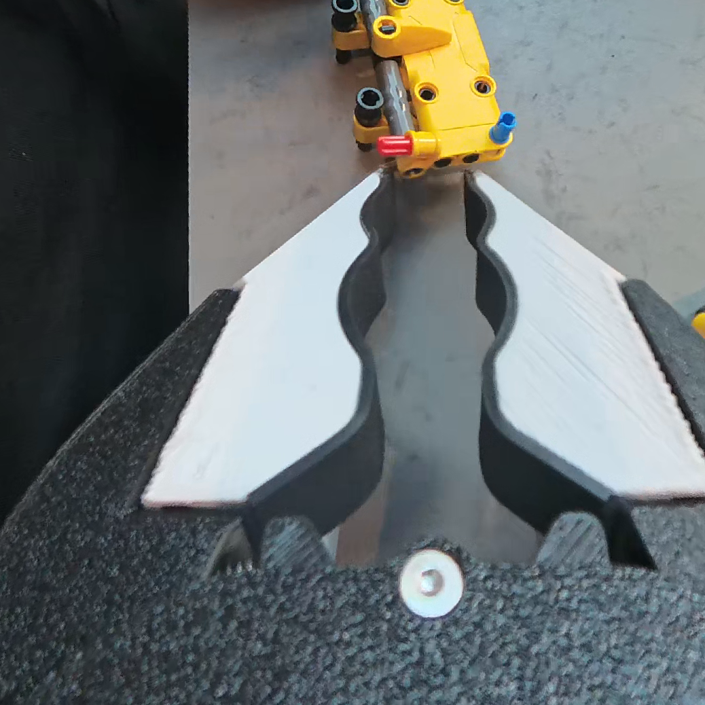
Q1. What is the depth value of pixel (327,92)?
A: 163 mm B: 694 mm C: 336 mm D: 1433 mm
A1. A

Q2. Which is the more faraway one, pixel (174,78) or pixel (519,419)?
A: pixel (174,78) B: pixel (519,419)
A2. A

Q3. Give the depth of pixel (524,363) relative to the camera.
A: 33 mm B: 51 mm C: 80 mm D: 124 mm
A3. C

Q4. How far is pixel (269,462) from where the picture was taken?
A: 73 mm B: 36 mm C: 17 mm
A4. A

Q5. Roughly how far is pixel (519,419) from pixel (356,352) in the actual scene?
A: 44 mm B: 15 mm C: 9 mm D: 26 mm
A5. D

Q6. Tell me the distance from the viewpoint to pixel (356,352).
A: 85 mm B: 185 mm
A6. A

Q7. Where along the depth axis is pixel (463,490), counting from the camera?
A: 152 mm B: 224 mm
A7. A

